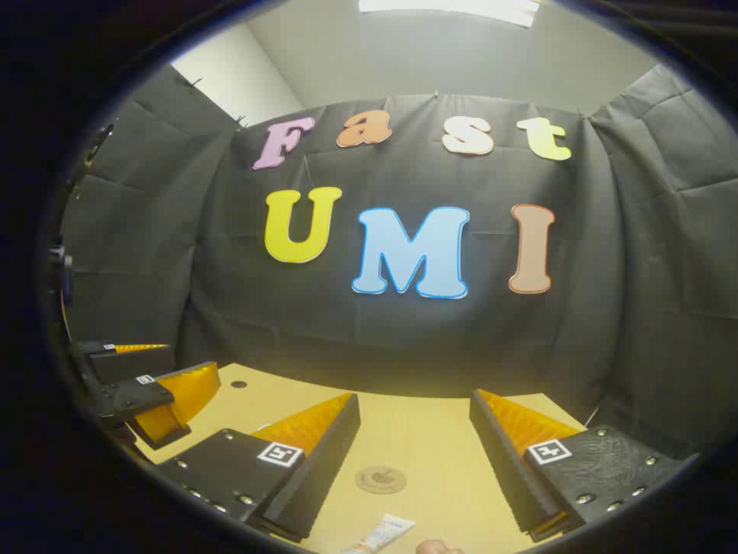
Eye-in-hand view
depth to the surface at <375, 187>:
811 millimetres
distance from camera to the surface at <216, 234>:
964 millimetres
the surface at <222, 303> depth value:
916 millimetres
